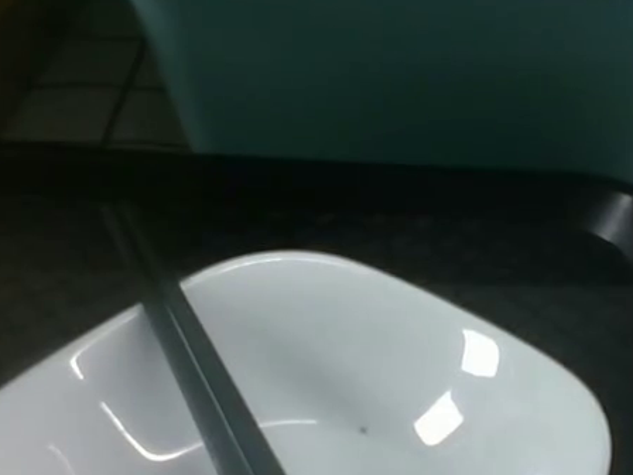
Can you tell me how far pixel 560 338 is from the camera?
33.5cm

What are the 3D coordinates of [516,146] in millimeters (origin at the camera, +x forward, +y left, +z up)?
(396, -62, 28)

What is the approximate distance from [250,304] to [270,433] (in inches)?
1.36

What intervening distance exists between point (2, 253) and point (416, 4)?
13.6cm

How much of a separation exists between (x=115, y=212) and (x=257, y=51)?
0.06 meters

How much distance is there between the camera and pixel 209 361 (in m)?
0.30

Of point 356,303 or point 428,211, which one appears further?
point 428,211

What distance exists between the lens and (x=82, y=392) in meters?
0.30

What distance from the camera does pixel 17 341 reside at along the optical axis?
1.128ft

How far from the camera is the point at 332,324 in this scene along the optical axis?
31.9cm

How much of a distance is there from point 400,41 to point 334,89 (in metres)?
0.03

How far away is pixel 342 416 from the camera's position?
308 millimetres

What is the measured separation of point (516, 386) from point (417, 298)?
38 millimetres

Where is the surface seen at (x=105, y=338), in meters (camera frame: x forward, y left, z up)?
(0.310, 0.049, -0.024)

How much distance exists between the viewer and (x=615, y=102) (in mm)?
377

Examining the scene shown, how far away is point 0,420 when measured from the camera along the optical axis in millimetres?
282

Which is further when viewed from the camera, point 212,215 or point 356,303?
point 212,215

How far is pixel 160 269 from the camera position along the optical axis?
350mm

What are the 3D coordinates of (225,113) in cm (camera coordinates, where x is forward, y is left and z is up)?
(39.8, 2.7, 3.7)

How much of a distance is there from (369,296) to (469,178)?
0.08 meters
